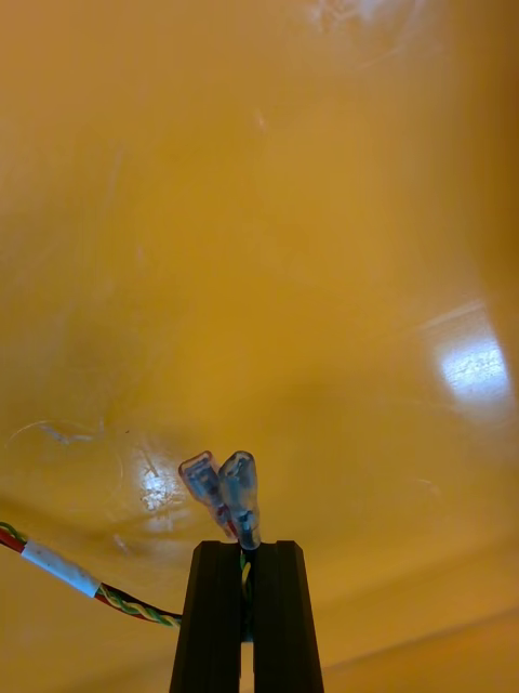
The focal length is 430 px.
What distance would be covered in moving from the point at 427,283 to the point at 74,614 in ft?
0.50

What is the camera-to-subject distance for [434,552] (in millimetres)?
143

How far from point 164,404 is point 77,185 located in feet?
0.18

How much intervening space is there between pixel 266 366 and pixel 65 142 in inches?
2.62

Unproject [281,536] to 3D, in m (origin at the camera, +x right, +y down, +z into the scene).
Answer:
(0.010, 0.060, 0.135)

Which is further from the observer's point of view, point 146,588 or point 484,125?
point 146,588

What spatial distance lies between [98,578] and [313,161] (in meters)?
0.14

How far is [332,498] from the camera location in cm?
13.0

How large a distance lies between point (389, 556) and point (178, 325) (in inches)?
4.20

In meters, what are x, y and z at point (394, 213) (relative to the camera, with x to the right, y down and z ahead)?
(0.033, -0.030, 0.096)

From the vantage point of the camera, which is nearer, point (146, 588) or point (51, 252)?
point (51, 252)

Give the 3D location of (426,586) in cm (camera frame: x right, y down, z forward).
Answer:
(6.3, 8.5, 15.0)

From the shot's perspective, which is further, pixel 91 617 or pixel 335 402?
pixel 91 617

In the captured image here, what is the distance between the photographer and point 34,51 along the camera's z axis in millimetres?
78

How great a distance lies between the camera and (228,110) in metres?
0.08

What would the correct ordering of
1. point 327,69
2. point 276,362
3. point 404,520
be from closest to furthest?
point 327,69 < point 276,362 < point 404,520

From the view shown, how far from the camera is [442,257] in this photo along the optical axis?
10.2 cm

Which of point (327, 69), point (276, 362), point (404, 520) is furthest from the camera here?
point (404, 520)

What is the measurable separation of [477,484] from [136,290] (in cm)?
11.7

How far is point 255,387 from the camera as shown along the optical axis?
112 mm

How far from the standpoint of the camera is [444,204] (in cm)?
9.6

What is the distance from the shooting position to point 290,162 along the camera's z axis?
0.09 meters

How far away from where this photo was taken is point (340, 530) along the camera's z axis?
0.446ft
